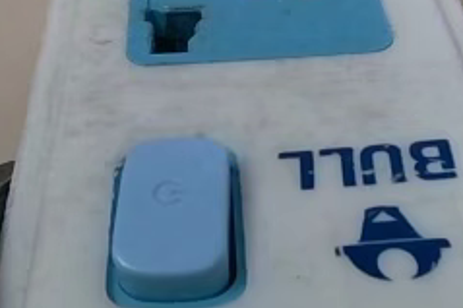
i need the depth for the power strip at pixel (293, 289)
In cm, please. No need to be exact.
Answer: roughly 7 centimetres
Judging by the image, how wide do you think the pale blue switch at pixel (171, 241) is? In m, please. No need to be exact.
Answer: roughly 0.01 metres
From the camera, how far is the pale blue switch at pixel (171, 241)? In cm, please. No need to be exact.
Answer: roughly 7 centimetres
